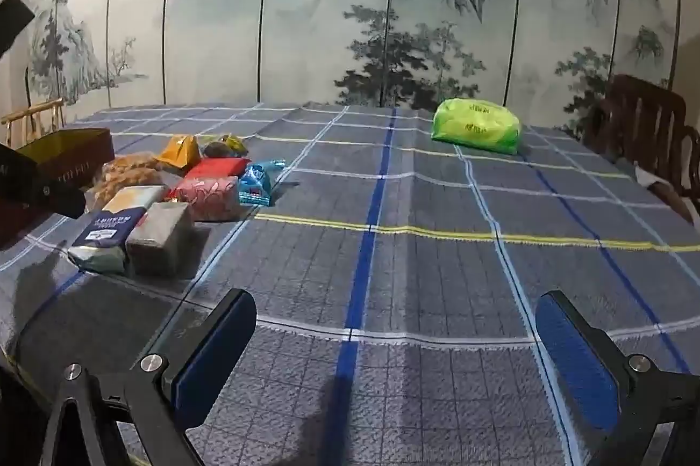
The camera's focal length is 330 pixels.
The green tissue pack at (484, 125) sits 0.479m from the camera.
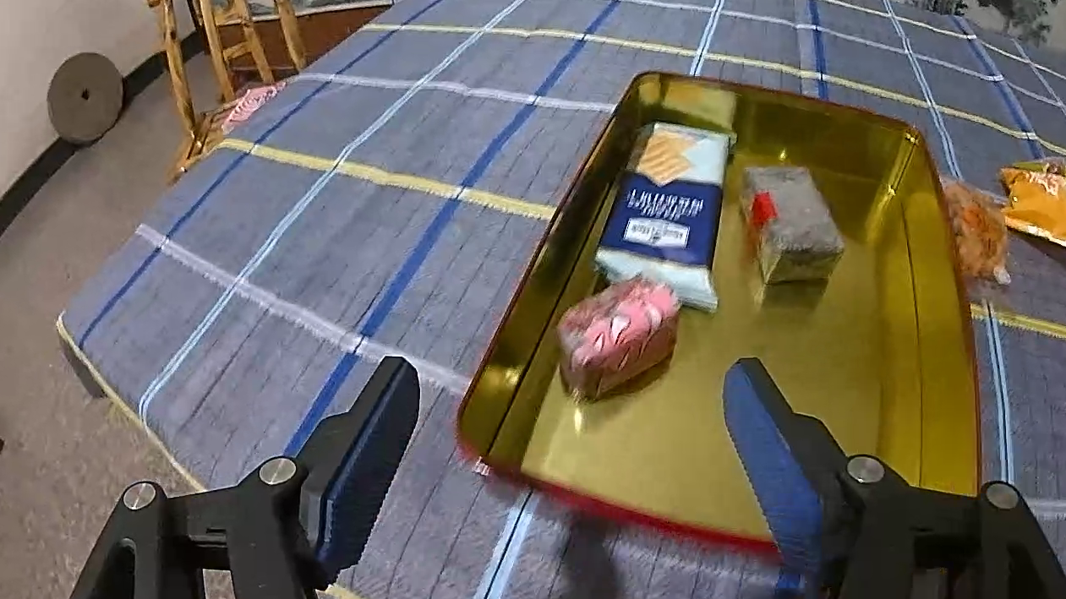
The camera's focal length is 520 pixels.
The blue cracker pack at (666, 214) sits 0.253m from the camera.
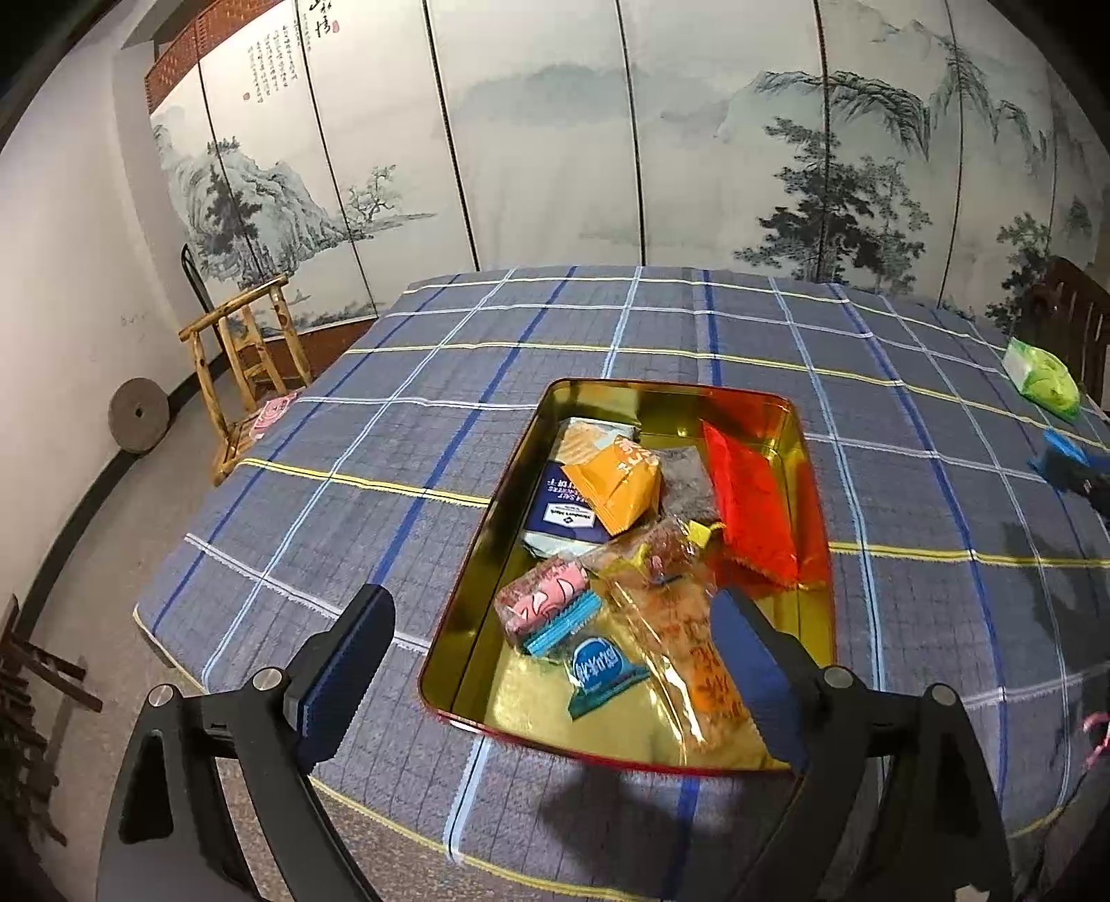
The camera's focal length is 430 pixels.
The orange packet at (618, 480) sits 0.235m from the camera.
